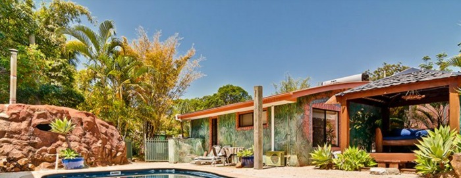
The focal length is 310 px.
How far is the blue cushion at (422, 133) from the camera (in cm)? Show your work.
Edge pixels: (414, 134), (428, 131)
True span ~ 39.4 cm
Span in the image = sqrt((428 - 414)**2 + (134 - 131)**2) = 14 px
Depth = focal length * true span / span in the image = 310 * 39.4 / 14 = 872.4 cm
